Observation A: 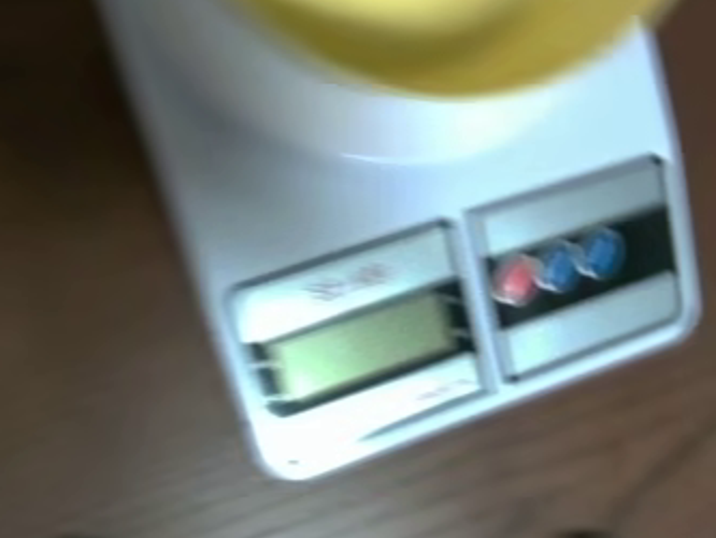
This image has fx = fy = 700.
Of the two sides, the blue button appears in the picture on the right.
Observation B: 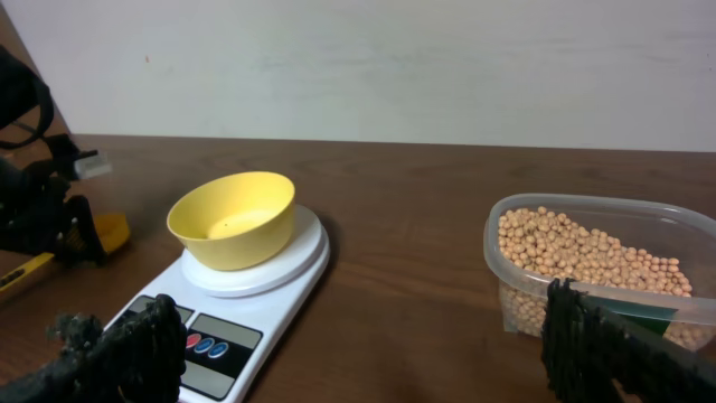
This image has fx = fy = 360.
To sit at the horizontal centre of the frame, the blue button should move right.
